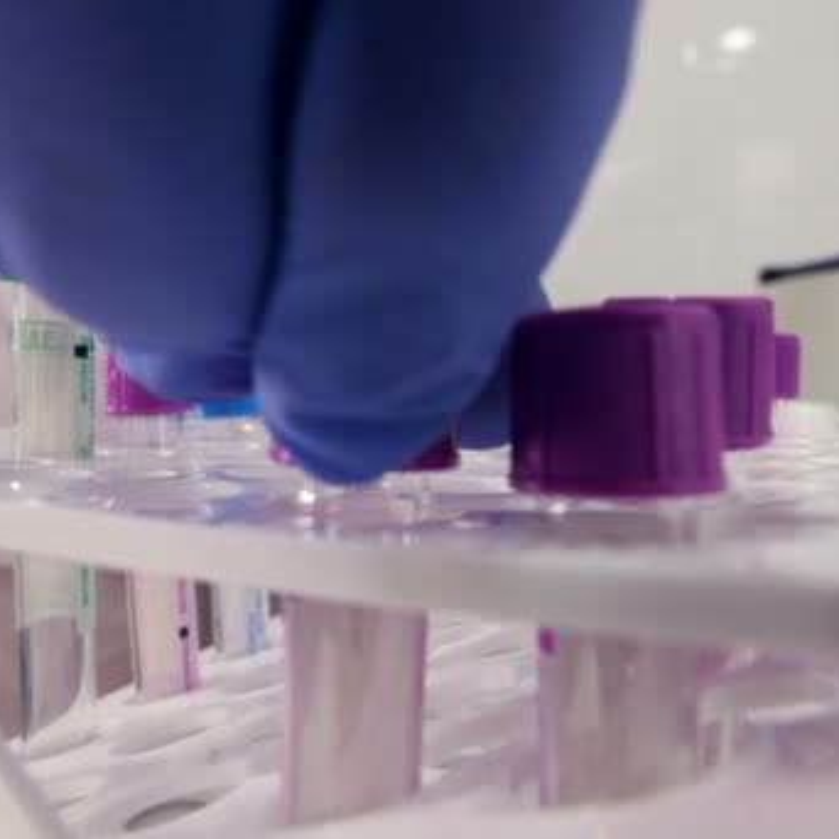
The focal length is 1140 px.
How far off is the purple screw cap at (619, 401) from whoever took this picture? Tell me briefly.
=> The purple screw cap at (619, 401) sits about 97 millimeters away.
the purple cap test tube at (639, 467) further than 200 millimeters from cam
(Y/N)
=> N
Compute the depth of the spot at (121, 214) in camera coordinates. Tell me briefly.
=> It's roughly 84 millimeters from the lens.
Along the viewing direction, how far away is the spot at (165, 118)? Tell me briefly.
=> Estimated at 81 millimeters.
